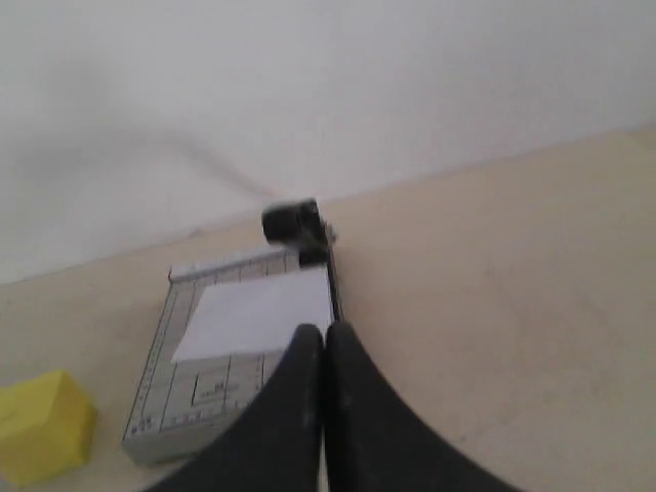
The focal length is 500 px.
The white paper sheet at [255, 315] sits 460 millimetres from the camera.
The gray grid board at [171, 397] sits 403 millimetres from the camera.
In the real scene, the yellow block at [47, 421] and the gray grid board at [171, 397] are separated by 92 millimetres, point to point.
